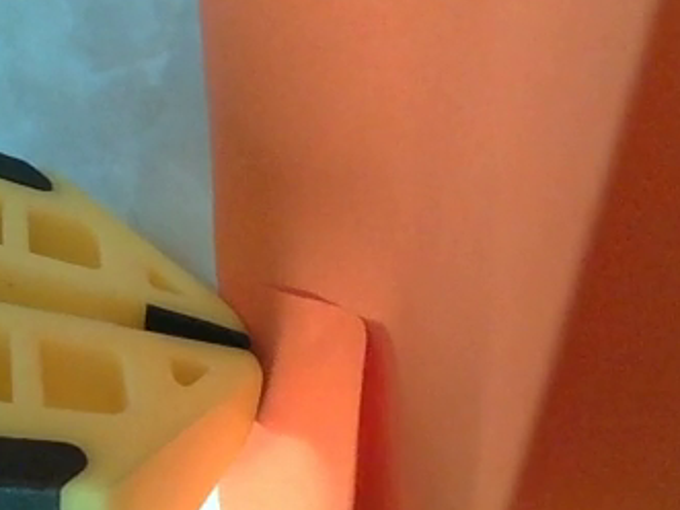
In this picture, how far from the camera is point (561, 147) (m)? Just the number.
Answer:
0.079
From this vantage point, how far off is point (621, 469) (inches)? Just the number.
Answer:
3.2
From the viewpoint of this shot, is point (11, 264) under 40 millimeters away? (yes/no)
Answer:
no
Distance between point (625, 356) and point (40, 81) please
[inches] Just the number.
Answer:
4.0
